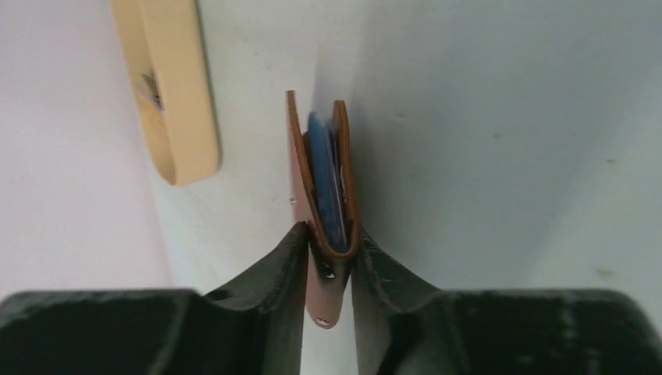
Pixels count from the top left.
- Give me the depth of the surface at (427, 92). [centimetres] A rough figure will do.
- 13 cm.
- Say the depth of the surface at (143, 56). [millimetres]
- 323 mm.
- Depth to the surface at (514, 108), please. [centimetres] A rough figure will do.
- 11 cm.
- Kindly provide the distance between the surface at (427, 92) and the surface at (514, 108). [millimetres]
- 34 mm.
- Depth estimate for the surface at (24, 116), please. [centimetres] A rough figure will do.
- 47 cm.
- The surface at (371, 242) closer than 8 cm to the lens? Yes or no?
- No.
